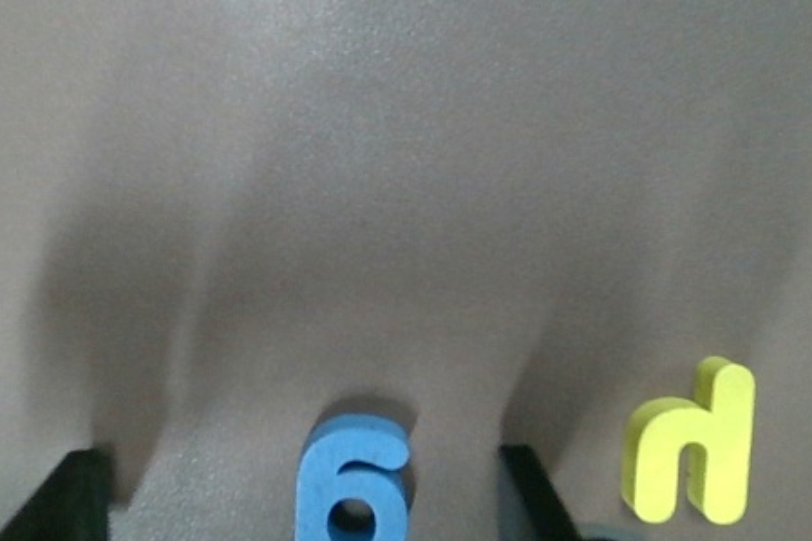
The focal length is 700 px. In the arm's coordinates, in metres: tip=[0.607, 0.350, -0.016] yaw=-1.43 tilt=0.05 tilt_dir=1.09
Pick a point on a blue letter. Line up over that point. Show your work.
Blue letter: at (353, 494)
Going straight down, the gripper lands at: (303, 460)
Gap right in the picture: about 0.013 m
Gap up in the picture: about 0.003 m
Picture right, in the arm's axes = (cos(yaw), sin(yaw)) = (cos(-1.43), sin(-1.43)) = (0.140, -0.990)
Picture up, in the arm's axes = (-sin(yaw), cos(yaw)) = (0.990, 0.140)
Move = gap right * picture right + gap up * picture up = 0.013 * (0.140, -0.990) + 0.003 * (0.990, 0.140) = (0.005, -0.012) m
Target = tip + move = (0.607, 0.350) + (0.005, -0.012) = (0.612, 0.338) m
Length of the move = sqrt(0.005^2 + (-0.012)^2) = 0.013 m
Lined up already (within 0.02 m)? 0.013 < 0.02, so yes
